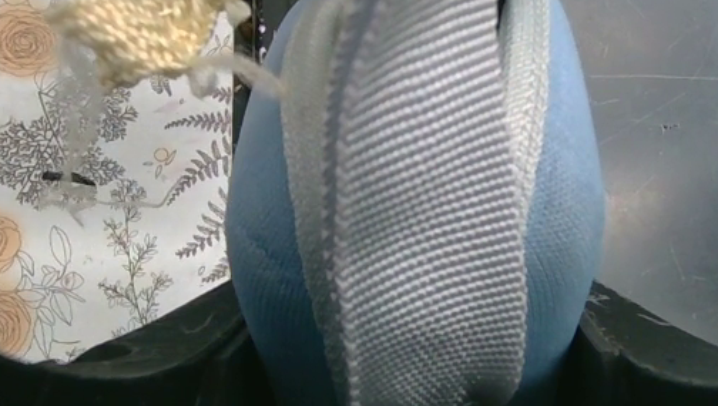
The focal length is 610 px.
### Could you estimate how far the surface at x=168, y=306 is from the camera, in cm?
Close to 34.3 cm.

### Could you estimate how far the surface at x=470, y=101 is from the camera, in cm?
Close to 6.4 cm.

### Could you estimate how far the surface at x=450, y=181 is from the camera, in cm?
Close to 6.3 cm.

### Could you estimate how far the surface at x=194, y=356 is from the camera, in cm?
Close to 7.5 cm.

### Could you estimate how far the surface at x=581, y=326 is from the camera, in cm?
Close to 8.4 cm.

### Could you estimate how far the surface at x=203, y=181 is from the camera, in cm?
Close to 35.9 cm.

